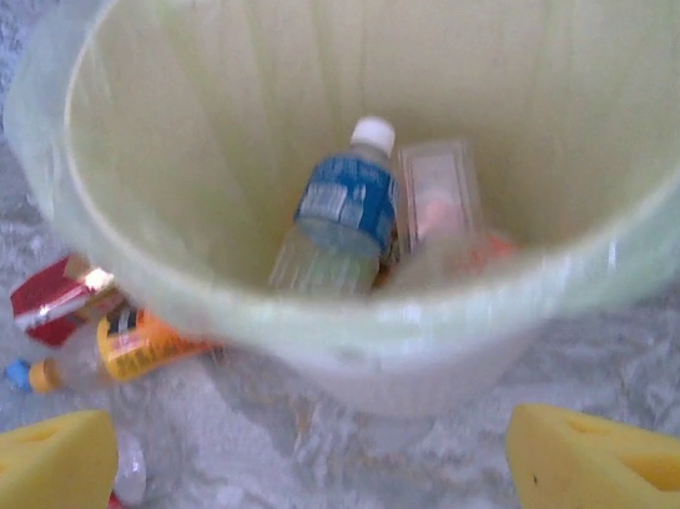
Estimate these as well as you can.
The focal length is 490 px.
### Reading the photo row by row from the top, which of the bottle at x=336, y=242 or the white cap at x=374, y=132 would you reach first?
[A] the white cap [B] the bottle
A

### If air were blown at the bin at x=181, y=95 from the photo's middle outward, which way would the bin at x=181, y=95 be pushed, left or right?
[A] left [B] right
A

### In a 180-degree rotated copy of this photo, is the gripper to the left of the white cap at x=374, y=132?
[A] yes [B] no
B

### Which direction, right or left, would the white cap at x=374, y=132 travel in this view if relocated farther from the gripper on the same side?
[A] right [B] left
A

